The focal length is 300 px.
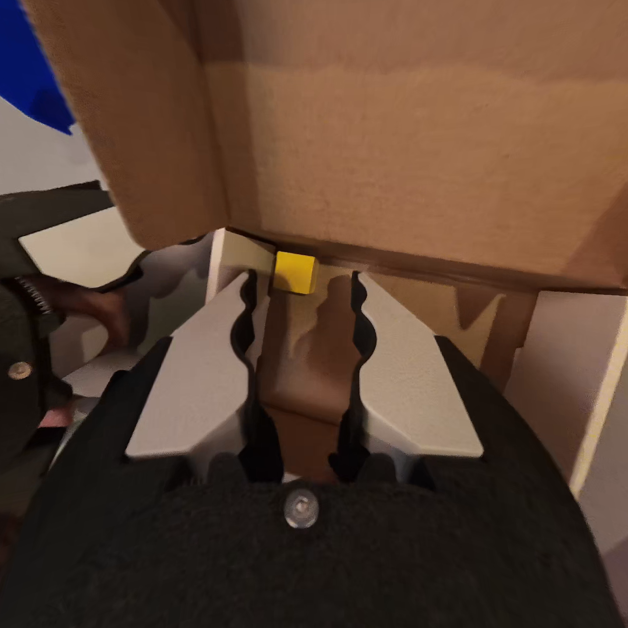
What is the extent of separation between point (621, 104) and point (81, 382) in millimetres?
301

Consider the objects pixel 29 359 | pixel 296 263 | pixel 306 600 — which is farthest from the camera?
pixel 296 263

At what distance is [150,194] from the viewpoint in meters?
0.082

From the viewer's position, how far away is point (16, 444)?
0.106 m

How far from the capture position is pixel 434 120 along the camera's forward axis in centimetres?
8.2

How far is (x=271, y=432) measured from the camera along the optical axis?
18.6 cm

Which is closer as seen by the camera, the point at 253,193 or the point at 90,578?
the point at 90,578

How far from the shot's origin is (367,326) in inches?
3.95

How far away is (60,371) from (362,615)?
5.61 inches

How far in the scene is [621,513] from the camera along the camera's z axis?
0.534ft

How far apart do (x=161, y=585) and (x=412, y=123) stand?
11.3 cm

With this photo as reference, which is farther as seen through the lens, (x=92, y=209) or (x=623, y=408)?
(x=623, y=408)

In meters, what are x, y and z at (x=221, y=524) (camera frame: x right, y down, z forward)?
(-0.015, 0.033, 0.049)

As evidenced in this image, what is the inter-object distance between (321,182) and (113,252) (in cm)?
8.3

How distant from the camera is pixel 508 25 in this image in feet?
0.216

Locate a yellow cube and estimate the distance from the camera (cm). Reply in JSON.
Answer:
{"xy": [294, 271], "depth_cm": 15.3}

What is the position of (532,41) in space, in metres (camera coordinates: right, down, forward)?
(0.050, -0.063, 0.067)

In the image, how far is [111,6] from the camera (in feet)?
0.192
